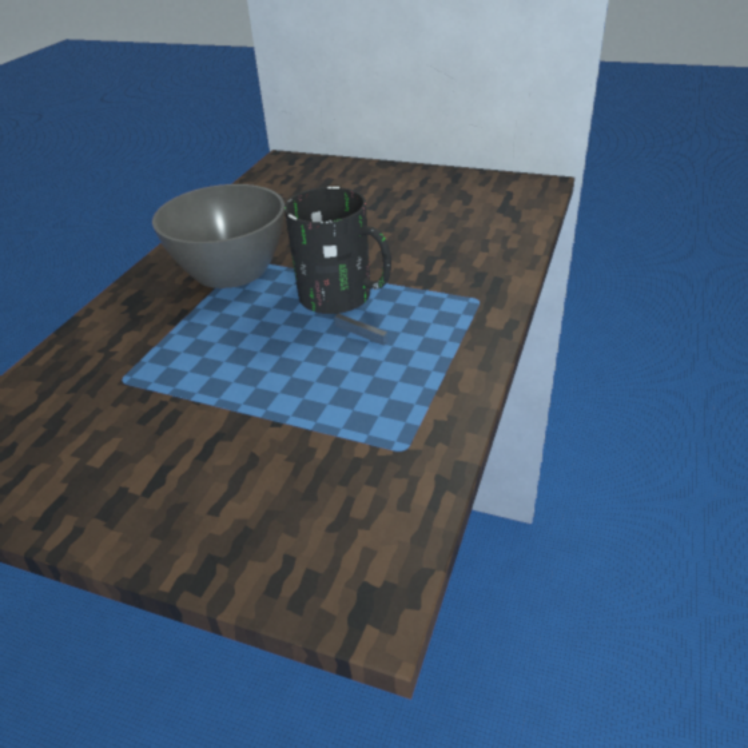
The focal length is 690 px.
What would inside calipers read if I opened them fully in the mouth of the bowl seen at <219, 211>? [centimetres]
16.0 centimetres.
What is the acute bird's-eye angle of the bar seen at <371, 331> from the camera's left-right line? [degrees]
37°.
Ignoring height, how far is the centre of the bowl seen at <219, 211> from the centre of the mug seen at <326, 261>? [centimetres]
16.3 centimetres.
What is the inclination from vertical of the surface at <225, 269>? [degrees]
24°.
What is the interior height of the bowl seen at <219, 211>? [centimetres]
7.9 centimetres.
